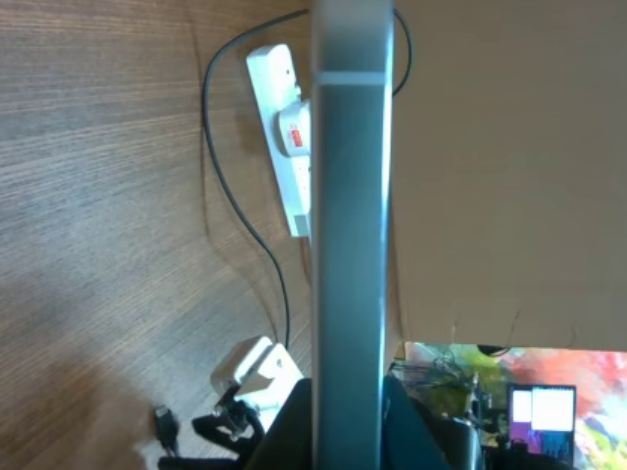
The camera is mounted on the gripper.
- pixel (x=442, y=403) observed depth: 241cm.
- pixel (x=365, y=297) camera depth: 6cm.
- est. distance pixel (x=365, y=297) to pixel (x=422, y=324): 100cm.
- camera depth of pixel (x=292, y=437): 7cm.
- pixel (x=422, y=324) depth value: 101cm.
